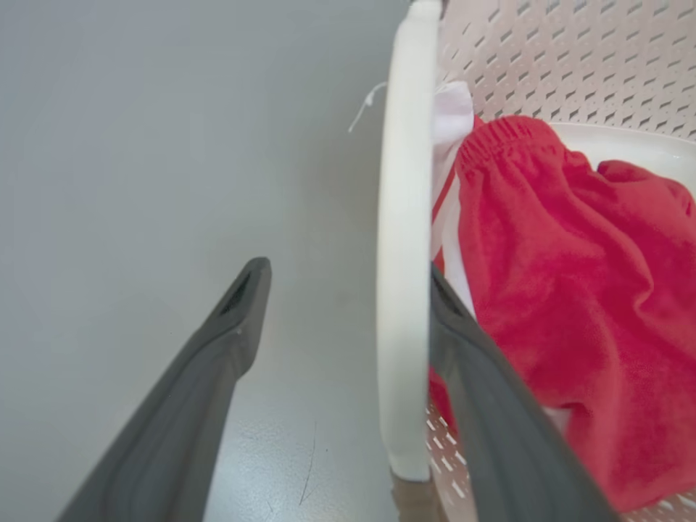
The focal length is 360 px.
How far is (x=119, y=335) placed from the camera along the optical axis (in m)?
0.224

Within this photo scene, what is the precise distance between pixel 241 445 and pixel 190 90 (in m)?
0.238

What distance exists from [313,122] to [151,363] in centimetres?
19.3

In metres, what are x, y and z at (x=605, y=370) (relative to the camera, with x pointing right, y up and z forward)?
(0.078, -0.033, 0.110)

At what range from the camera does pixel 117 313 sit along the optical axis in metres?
0.224

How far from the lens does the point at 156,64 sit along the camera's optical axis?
228 millimetres

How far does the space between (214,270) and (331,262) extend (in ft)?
0.253

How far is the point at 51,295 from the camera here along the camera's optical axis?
222mm

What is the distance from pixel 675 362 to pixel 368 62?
0.745 ft

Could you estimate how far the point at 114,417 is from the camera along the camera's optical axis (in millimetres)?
222

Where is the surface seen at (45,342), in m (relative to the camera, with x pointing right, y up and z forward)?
(-0.201, -0.055, 0.221)

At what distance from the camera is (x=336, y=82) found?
0.236 meters

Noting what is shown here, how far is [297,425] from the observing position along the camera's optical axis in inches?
9.03

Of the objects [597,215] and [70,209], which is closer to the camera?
[597,215]

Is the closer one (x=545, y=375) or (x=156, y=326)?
(x=545, y=375)

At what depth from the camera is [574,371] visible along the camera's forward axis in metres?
0.115

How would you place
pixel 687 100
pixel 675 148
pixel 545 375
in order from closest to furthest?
pixel 545 375 → pixel 687 100 → pixel 675 148

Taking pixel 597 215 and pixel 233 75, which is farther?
pixel 233 75

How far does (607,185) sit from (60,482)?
342 mm

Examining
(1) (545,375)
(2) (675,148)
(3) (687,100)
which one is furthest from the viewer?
(2) (675,148)

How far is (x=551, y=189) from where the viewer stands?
0.436 feet

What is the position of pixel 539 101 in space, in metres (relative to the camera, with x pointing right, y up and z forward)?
(0.113, 0.094, 0.209)

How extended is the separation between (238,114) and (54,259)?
15.7 centimetres
